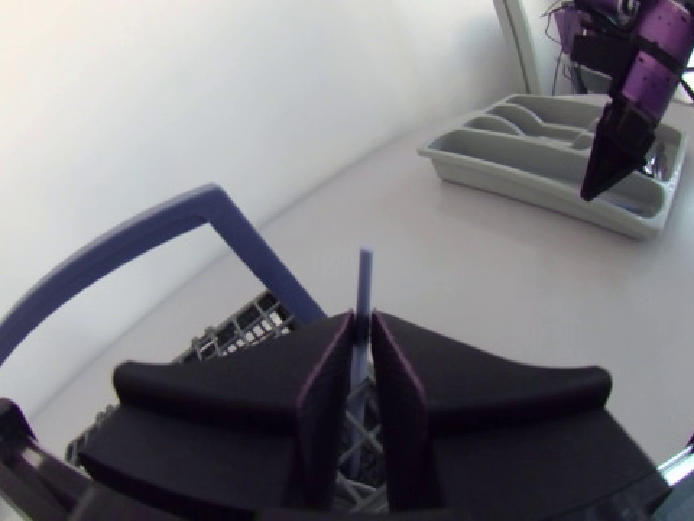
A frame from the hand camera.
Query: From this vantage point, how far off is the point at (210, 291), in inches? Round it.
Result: 19 inches
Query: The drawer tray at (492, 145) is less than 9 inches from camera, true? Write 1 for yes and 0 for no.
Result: 0
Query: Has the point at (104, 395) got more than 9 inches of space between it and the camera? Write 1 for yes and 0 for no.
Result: 1
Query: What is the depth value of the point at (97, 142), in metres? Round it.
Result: 0.40 metres
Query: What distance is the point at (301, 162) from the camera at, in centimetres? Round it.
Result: 63 centimetres
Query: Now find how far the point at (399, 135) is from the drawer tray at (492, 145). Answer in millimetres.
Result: 361 millimetres
